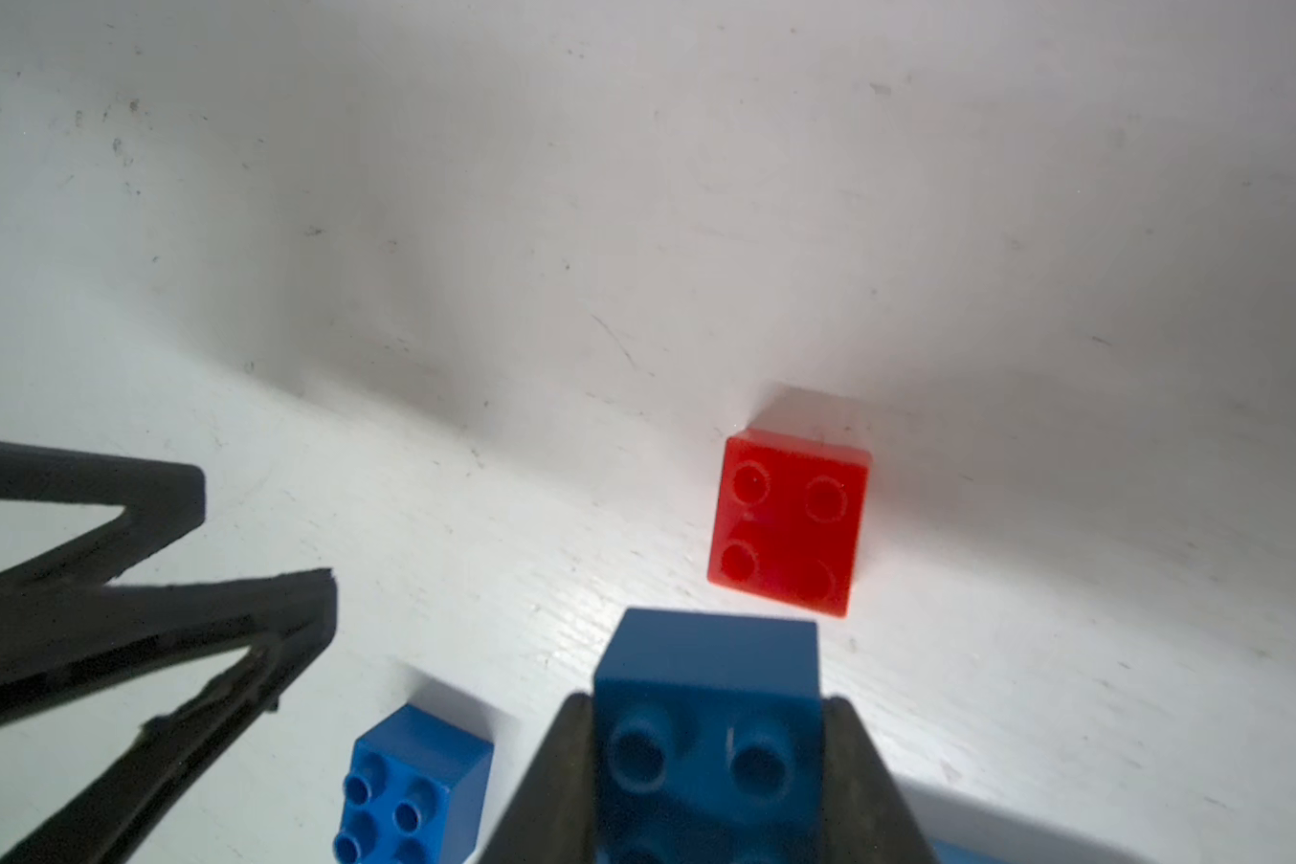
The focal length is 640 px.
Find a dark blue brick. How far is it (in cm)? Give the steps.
Pixel: (413, 786)
Endpoints: (343, 789), (481, 814)
Size in pixels = sqrt((481 - 343)**2 + (814 - 789)**2) = 140 px
True size ~ 3.6 cm
Distance = focal length * true size / size in pixels = 640 * 3.6 / 140 = 16.5 cm
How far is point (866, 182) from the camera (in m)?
0.149
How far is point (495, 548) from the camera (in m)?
0.178
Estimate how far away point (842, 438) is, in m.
0.152
